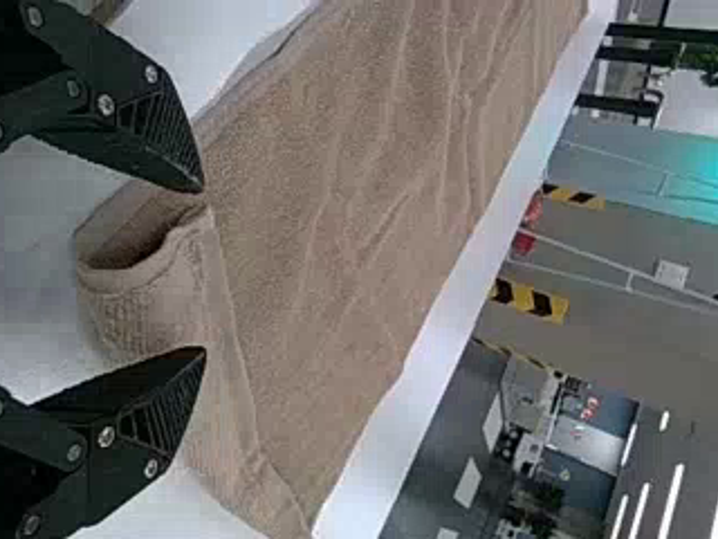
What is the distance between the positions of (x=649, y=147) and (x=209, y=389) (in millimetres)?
2900

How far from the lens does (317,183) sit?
274mm

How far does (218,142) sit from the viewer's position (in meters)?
0.210

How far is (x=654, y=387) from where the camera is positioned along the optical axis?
2364mm

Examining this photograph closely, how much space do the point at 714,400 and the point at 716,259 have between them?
66.0 cm

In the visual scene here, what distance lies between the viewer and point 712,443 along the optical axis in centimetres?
627.1

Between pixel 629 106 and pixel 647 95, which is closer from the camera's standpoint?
pixel 629 106

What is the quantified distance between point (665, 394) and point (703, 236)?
801 millimetres

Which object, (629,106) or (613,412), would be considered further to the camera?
(613,412)

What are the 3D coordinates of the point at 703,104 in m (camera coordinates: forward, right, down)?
(8.441, 6.216, -2.982)

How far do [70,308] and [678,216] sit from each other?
2.670 m

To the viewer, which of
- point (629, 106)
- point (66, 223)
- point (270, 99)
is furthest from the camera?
point (629, 106)

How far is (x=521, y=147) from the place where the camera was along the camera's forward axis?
0.639m

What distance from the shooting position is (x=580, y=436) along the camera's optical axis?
38.851 ft

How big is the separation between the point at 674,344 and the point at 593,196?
0.839 m

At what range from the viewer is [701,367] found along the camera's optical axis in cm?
199.4

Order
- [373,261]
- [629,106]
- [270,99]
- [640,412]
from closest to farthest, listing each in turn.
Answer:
[270,99] < [373,261] < [629,106] < [640,412]

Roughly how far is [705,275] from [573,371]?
881 mm

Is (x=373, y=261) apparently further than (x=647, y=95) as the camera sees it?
No

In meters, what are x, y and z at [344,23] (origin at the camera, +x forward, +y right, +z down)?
(0.253, -0.007, -0.128)

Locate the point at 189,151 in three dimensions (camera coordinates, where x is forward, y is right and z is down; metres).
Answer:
(0.169, -0.058, -0.040)

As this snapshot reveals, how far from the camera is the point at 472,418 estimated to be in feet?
18.151

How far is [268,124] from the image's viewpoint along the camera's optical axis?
230 mm
